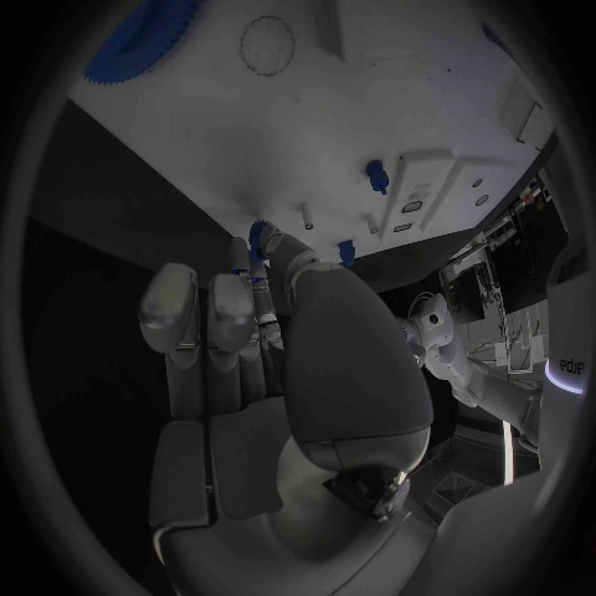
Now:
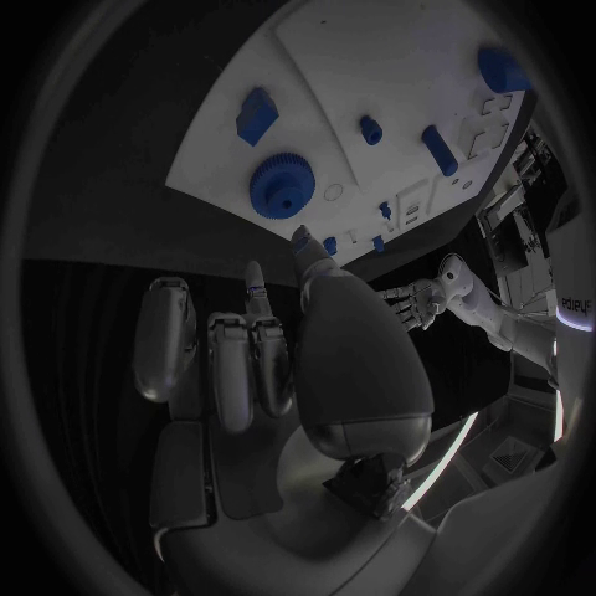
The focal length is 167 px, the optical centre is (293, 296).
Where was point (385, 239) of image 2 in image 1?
[358, 249]
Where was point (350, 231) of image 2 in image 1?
[306, 207]
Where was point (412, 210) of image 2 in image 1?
[411, 207]
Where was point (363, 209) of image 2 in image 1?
[338, 156]
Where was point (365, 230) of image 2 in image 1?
[332, 219]
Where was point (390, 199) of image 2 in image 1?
[389, 162]
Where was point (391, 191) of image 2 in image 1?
[397, 143]
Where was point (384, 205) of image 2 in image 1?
[378, 167]
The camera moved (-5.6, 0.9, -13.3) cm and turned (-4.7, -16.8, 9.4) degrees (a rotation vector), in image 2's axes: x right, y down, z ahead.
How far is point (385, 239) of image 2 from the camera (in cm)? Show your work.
Match in image 1: (358, 249)
Lens distortion: too large to triangulate
Depth ≈ 32.7 cm
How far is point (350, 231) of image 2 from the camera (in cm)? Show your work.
Match in image 1: (306, 207)
Lens distortion: too large to triangulate
Depth ≈ 25.6 cm
